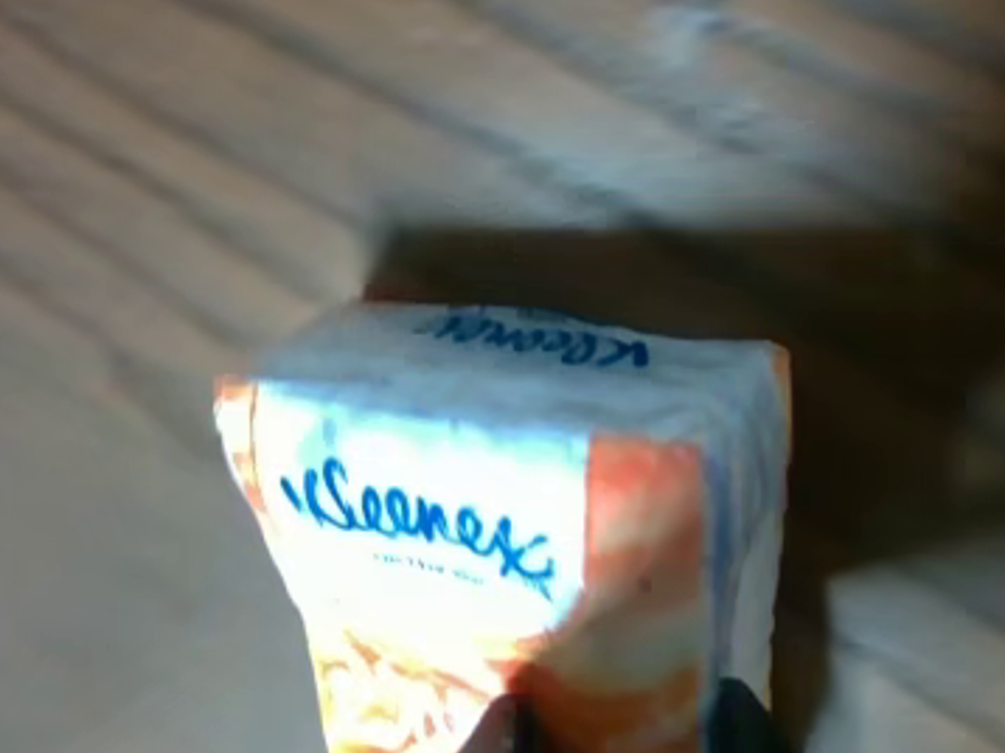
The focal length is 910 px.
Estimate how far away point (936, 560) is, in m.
0.097
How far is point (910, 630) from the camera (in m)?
0.102
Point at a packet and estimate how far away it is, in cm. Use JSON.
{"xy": [509, 467], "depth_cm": 8.5}
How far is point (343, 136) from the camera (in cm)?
9.8
